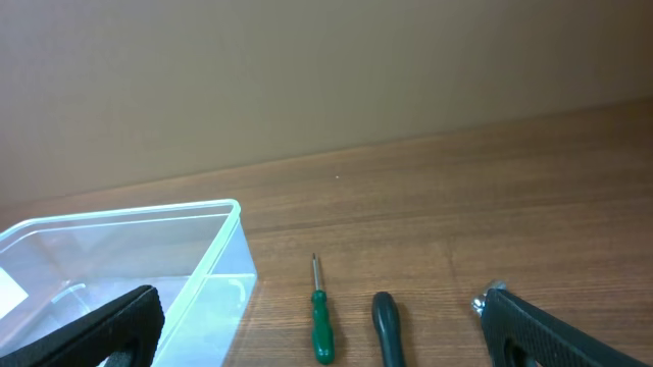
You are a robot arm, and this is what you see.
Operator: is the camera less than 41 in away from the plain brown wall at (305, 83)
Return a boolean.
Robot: True
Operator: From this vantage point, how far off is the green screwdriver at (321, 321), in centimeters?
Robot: About 29.1 cm from the camera.
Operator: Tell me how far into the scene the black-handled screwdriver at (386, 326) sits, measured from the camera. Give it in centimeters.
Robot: Roughly 27.3 cm from the viewpoint.
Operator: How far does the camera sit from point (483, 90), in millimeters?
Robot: Point (483, 90) sits about 566 mm away.
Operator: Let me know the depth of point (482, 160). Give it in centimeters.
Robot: Estimated at 49.7 cm.
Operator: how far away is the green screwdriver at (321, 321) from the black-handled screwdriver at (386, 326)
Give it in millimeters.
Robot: Roughly 56 mm in a straight line.
